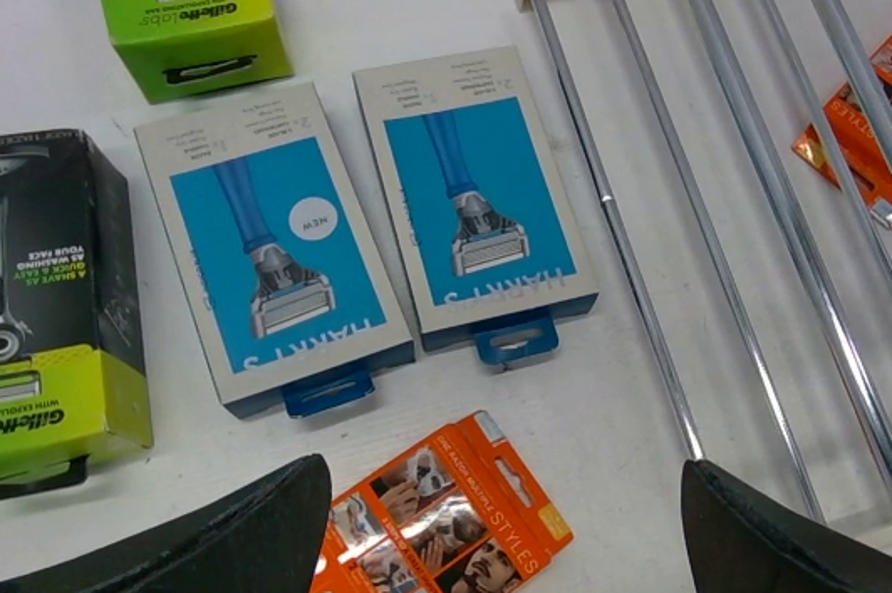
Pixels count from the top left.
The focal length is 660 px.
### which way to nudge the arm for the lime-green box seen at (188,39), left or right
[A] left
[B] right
A

